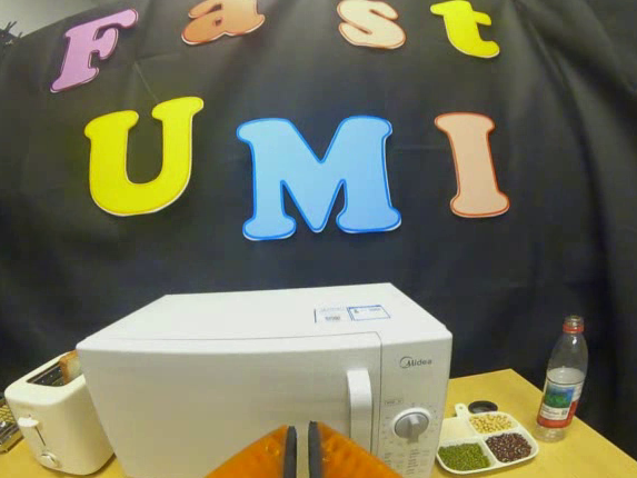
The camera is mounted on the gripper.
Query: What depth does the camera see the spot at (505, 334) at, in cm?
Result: 75.7 cm
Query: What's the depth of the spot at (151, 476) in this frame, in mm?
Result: 328 mm
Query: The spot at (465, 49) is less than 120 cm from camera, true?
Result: yes
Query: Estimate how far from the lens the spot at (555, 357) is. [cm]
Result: 39.6 cm
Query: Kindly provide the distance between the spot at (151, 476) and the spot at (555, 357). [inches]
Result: 22.3 in
